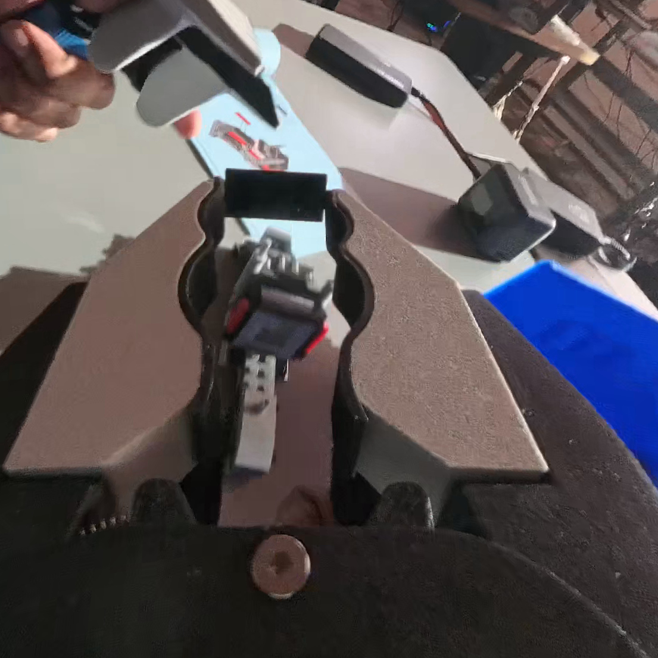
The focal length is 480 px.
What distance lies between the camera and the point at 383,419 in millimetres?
75

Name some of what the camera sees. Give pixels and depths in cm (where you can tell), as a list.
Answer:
- partly built Lego model [274, 321]: 23.0 cm
- cable [441, 124]
- light blue instruction booklet [293, 154]: 38.2 cm

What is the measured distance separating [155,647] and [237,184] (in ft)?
0.384

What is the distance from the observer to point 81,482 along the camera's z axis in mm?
64

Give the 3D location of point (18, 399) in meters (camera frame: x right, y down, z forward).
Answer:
(-0.047, 0.010, 0.070)

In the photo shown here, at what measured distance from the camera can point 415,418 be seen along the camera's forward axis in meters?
0.076

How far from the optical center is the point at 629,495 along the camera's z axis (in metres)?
0.072

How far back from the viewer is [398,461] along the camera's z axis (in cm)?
7.5

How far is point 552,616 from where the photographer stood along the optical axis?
0.057 metres

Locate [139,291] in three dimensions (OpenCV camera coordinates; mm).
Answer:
(-37, -8, 90)

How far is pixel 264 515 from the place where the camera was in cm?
23.3

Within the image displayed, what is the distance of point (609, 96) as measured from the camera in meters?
3.011
